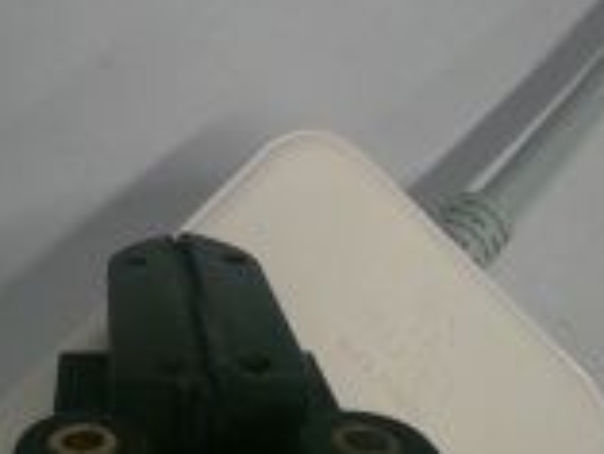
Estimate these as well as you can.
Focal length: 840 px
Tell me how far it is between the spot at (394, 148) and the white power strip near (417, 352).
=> 56 millimetres
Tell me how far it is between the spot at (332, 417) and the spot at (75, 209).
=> 81 millimetres
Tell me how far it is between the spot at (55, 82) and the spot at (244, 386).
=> 91 millimetres
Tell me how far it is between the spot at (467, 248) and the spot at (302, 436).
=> 82 millimetres
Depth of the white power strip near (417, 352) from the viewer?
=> 131 millimetres
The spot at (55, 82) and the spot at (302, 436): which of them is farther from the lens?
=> the spot at (55, 82)
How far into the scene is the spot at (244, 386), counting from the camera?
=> 79 millimetres
